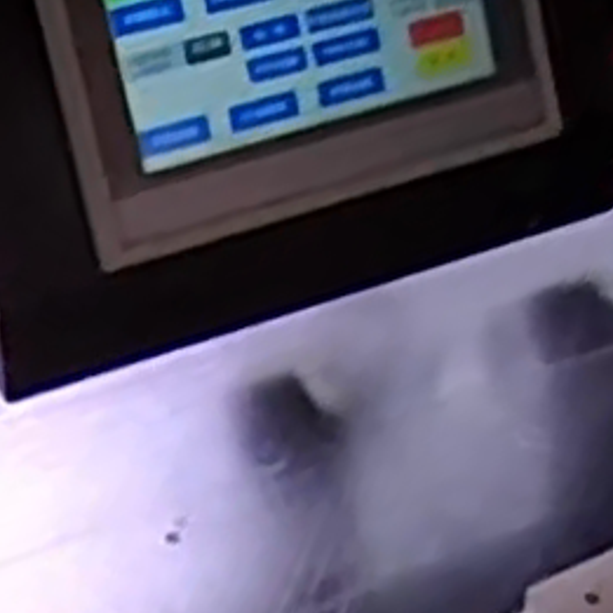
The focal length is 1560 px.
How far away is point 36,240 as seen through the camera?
570 millimetres

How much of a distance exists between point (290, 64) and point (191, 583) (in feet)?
1.34

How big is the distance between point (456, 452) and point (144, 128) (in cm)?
54.7

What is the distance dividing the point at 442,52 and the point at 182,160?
12.8 cm

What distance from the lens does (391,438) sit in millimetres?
1052

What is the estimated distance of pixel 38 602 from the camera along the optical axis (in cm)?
89.6

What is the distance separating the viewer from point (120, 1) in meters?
0.57

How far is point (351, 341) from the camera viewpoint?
3.676ft

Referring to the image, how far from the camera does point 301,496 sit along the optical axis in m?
0.98

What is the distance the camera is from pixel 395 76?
631 mm

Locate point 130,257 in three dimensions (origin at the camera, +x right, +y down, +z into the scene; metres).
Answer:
(-0.065, -0.018, 0.577)

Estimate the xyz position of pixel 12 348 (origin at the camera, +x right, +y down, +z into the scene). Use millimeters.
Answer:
(-110, 16, 583)

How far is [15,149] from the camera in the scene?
0.56 meters

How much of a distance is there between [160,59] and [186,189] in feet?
0.16

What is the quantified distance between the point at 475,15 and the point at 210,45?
0.399ft

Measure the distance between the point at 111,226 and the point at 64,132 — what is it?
3.9 cm

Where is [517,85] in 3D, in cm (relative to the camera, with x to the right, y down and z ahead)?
(8.7, -9.2, 65.2)

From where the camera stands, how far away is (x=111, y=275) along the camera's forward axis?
57.9 centimetres
